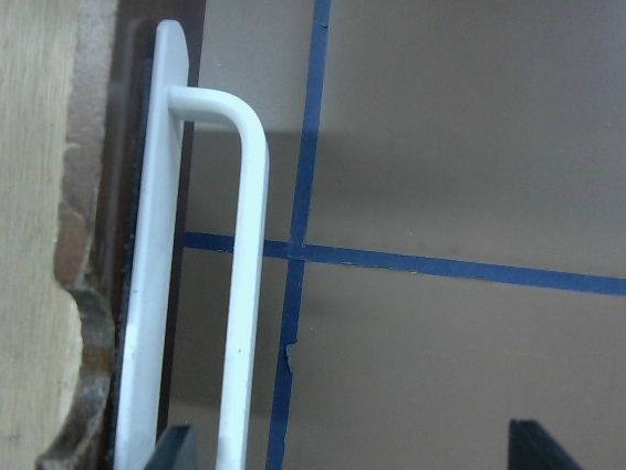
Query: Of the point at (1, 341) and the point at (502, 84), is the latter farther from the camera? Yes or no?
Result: Yes
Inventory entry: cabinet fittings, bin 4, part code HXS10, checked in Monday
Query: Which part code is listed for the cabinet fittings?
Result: HXS10
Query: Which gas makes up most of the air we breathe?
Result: Nitrogen
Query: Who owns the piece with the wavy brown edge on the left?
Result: Can't tell from the photo
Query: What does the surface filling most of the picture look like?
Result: Plain greyish-brown with crossing blue lines
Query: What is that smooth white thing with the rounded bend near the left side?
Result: It looks like a white handle joined to a long flat strip.
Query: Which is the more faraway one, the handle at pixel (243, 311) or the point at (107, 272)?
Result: The handle at pixel (243, 311)
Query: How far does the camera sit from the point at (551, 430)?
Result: 283 millimeters
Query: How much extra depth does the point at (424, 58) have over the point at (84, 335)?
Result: 182 millimeters
